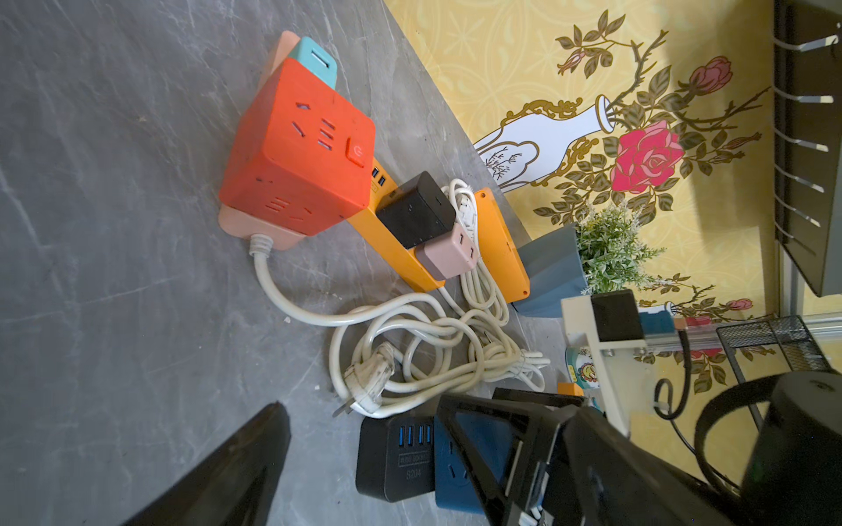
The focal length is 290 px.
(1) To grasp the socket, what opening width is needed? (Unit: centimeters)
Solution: roughly 5.7 cm
